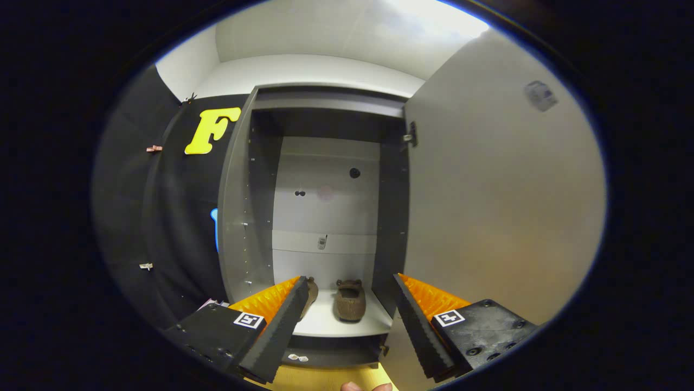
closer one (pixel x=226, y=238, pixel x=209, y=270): pixel x=226, y=238
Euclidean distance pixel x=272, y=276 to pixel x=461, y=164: 0.603 m
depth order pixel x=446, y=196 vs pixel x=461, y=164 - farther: pixel x=446, y=196
